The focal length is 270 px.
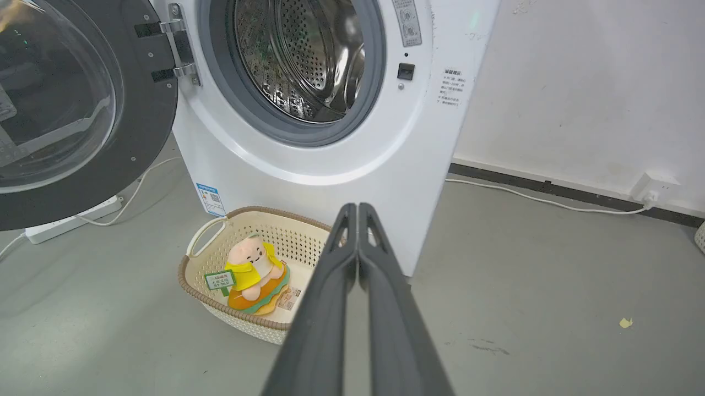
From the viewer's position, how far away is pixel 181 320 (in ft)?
1.889

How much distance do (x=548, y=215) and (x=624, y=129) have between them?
331 millimetres

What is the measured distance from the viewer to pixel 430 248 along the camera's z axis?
76.2cm

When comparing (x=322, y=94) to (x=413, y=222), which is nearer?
(x=413, y=222)

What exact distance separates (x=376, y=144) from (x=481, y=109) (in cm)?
57.5

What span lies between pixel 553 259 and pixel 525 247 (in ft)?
0.252

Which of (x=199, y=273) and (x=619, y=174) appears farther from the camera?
(x=619, y=174)

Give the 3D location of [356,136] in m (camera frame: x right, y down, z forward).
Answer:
(0.012, -0.105, 0.486)

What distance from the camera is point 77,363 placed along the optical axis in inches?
19.61

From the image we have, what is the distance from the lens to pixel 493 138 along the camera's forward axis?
2.980 ft

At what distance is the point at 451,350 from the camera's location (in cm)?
55.4

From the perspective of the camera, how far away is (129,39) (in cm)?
41.2

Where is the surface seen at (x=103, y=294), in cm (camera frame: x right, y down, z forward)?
(-58.2, 23.6, 61.4)

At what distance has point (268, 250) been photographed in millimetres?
579

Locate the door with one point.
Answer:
(71,104)

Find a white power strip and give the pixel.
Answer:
(71,220)

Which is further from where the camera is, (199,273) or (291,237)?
(291,237)

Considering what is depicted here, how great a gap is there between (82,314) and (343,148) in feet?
2.263

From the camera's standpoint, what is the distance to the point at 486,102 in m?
0.850

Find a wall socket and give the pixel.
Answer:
[652,184]
